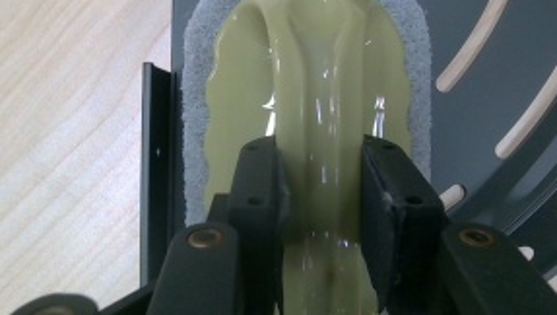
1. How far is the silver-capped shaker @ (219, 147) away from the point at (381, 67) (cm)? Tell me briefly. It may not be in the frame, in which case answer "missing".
missing
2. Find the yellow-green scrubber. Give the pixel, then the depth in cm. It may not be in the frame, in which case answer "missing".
(317, 105), 9.4 cm
